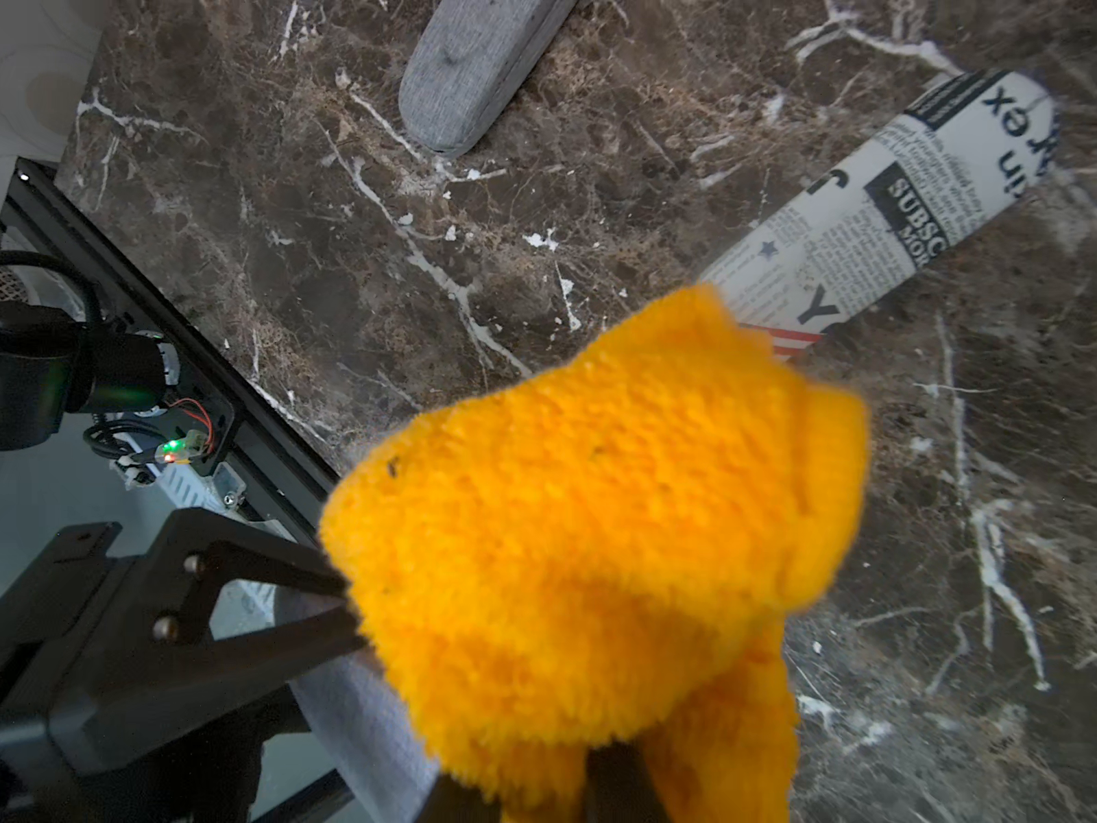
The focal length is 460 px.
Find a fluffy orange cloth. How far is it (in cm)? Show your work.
Location: (581, 541)
Edge pixels: (410, 710), (861, 493)
Apparent size = √((861 − 410)² + (710 − 493)²) = 500 px
Physical size ≈ 7.3 cm
Distance from the camera = focal length × physical size / apparent size = 460 × 7.3 / 500 = 6.7 cm
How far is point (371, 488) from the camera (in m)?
0.073
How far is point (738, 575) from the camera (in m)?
0.065
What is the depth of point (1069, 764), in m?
0.216
